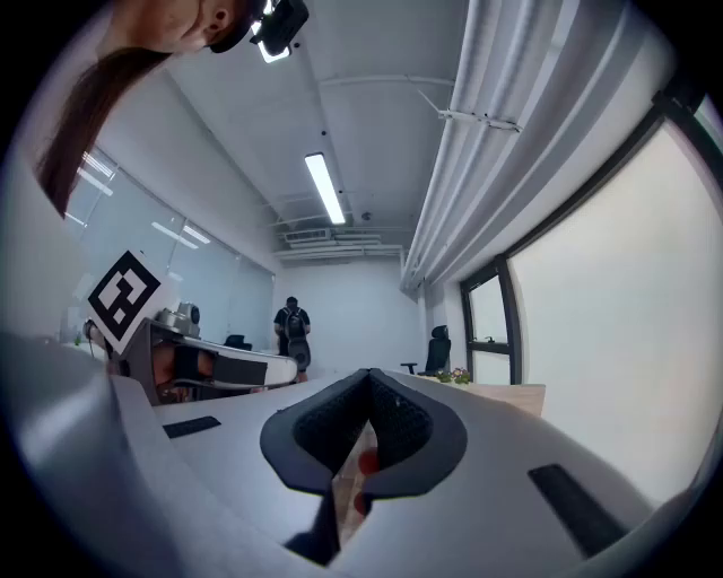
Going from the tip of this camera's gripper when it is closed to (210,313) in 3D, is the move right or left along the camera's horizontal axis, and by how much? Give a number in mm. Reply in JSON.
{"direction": "left", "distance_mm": 2210}

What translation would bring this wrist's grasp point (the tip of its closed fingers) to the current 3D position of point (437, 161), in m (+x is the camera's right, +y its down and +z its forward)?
(0.407, -0.770, 0.700)

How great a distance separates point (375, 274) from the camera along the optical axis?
3.509 meters

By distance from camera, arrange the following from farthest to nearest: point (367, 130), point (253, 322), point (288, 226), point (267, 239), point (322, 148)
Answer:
point (288, 226)
point (267, 239)
point (253, 322)
point (322, 148)
point (367, 130)

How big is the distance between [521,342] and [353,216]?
119.74 inches

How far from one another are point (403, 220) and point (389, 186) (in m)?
0.857

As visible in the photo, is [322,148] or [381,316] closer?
[322,148]

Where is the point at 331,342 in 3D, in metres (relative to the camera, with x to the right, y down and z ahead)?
(-0.704, 1.084, 3.224)

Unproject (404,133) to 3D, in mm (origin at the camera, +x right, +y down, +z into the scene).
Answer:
(435, -1789, 1565)

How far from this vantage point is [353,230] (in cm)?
329.6

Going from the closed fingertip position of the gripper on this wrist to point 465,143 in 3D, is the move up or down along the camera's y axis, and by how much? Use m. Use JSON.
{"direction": "up", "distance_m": 0.827}

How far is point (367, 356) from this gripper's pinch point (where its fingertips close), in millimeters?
3251

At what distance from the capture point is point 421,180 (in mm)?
2199

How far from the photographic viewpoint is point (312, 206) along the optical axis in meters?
2.879

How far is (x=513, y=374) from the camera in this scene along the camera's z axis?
1.107 meters

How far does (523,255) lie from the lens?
1143mm

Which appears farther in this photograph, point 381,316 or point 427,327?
point 381,316

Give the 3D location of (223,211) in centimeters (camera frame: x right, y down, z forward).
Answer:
(-219.8, -115.6, 201.8)

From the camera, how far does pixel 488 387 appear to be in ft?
2.670

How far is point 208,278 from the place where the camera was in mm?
1900

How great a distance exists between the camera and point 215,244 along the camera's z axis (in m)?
2.000

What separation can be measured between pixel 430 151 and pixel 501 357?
2.502 metres

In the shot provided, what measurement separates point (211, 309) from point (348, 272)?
2.535 metres

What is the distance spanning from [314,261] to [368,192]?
1959 mm

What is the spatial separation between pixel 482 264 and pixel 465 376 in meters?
1.285

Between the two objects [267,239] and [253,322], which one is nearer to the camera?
[253,322]

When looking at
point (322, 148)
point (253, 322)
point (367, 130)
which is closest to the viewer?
point (367, 130)
